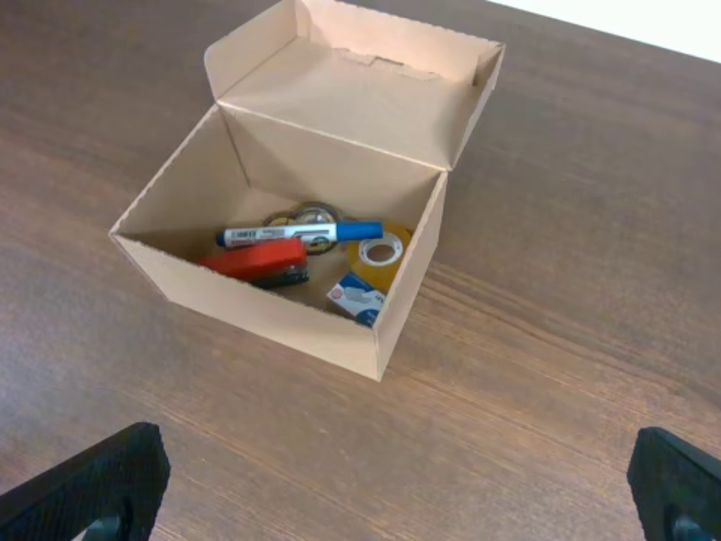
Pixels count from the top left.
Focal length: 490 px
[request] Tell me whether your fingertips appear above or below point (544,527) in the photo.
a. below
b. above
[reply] b
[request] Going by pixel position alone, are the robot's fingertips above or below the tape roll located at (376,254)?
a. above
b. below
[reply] b
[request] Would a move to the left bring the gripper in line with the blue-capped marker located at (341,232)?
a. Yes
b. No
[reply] a
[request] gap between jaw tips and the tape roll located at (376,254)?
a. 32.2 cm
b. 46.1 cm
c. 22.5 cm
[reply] a
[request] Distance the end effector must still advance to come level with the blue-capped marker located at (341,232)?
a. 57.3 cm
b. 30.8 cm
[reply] b
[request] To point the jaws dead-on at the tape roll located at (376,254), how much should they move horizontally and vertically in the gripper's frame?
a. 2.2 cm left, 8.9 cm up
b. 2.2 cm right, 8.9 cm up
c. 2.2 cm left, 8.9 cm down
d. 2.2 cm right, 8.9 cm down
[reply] c
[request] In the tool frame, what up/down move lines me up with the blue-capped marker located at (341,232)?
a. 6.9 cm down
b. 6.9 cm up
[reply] a
